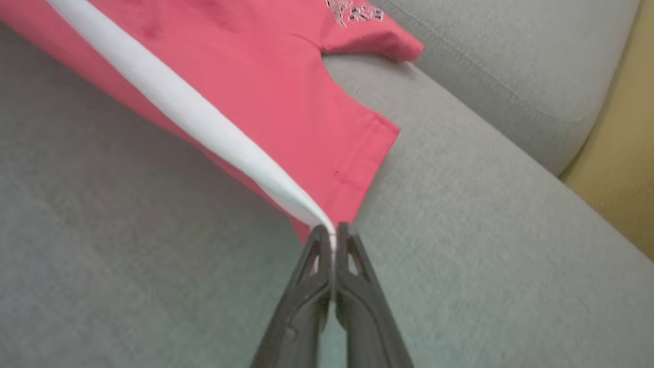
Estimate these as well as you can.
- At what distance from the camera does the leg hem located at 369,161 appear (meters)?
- 0.196 meters
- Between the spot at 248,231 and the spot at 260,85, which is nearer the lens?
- the spot at 248,231
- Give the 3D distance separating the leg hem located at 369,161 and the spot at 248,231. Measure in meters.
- 0.081 meters
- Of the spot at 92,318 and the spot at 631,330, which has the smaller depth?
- the spot at 92,318
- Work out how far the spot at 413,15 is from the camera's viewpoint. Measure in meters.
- 0.415 meters
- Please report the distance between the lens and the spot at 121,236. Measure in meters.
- 0.150 meters
